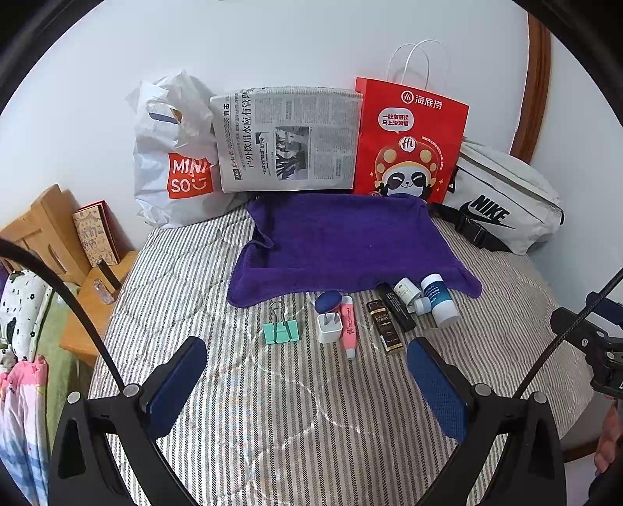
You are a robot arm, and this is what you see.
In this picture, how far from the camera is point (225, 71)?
The depth is 0.348 metres.
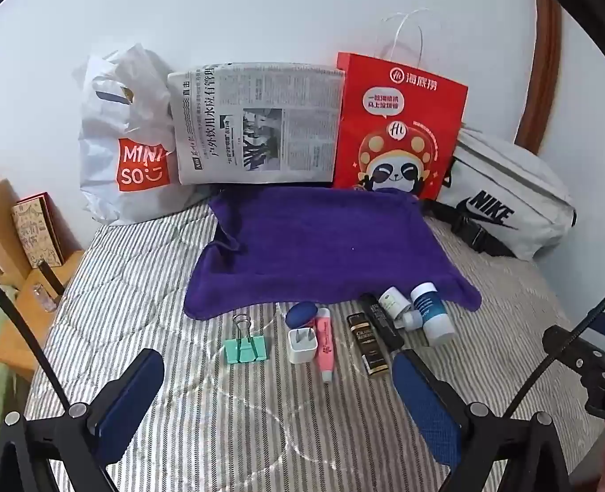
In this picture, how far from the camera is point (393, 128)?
The depth is 0.421 metres.
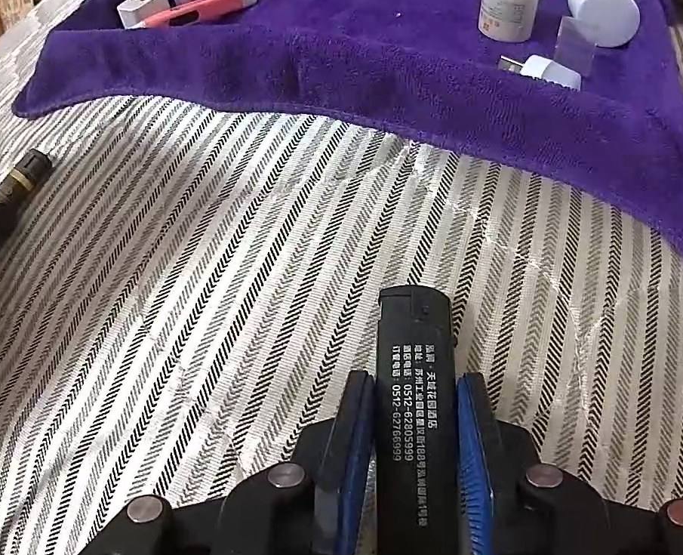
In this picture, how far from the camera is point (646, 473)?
The depth is 0.102 metres.
